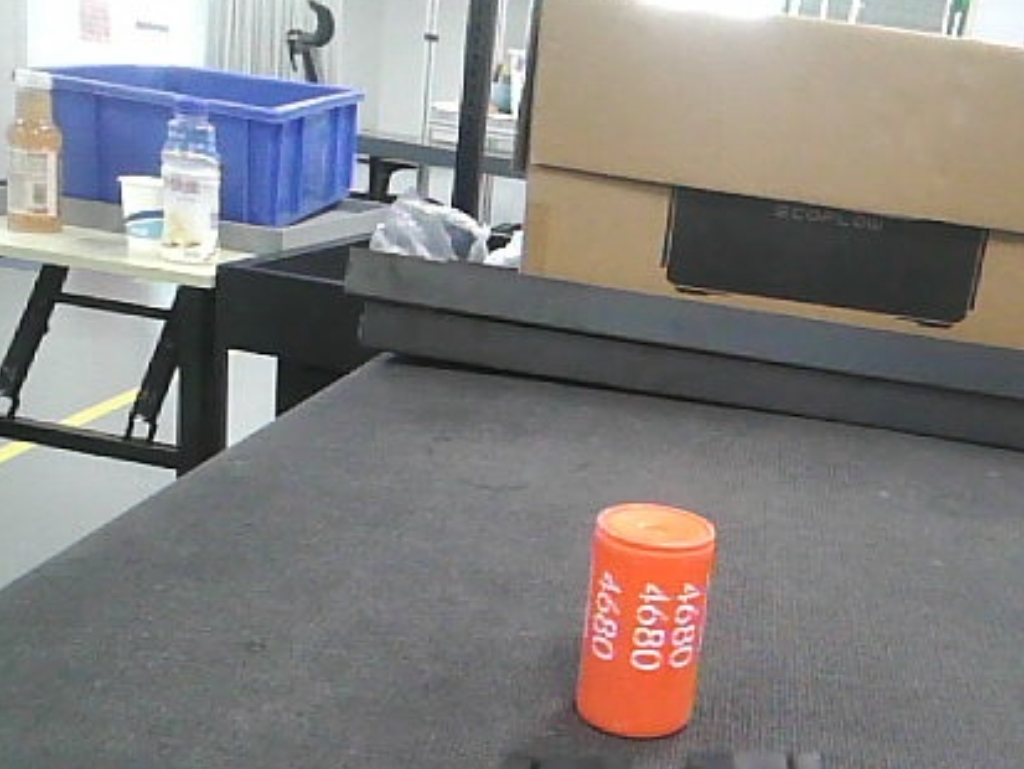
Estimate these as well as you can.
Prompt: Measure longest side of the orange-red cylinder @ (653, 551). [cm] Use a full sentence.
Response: Tip to tip, the orange-red cylinder @ (653, 551) measures about 8.7 cm.

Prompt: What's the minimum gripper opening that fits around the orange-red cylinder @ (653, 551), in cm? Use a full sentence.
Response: The physical width of the orange-red cylinder @ (653, 551) comes out to 4.2 cm.

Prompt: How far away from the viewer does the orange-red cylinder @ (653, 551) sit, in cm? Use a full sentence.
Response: Measured from the camera, the orange-red cylinder @ (653, 551) is 42.8 cm away.

